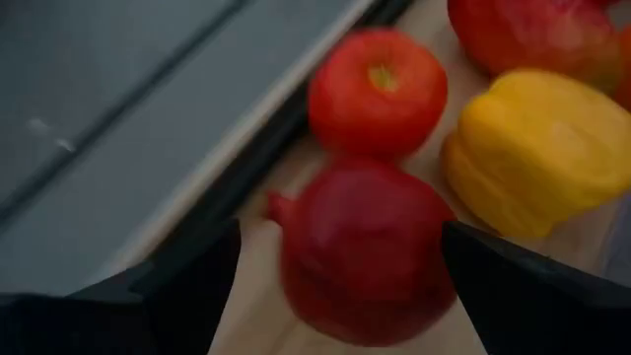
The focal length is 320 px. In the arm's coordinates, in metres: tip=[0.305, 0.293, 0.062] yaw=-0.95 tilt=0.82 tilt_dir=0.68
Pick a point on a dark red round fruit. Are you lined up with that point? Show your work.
Dark red round fruit: at (368, 250)
Where the gripper would land if lowered straight down: (347, 236)
Offset right in the picture: about 0.007 m
Offset up in the picture: about -0.005 m
Picture right, in the arm's axes = (cos(yaw), sin(yaw)) = (cos(-0.95), sin(-0.95)) = (0.582, -0.813)
Picture up, in the arm's axes = (-sin(yaw), cos(yaw)) = (0.813, 0.582)
Move = offset right * picture right + offset up * picture up = 0.007 * (0.582, -0.813) + (-0.005) * (0.813, 0.582) = (0.000, -0.009) m
New position = tip + move = (0.305, 0.293) + (0.000, -0.009) = (0.305, 0.284) m
Length of the move = sqrt(0.000^2 + (-0.009)^2) = 0.009 m
Lined up (within 0.02 m)? 0.009 < 0.02, so yes
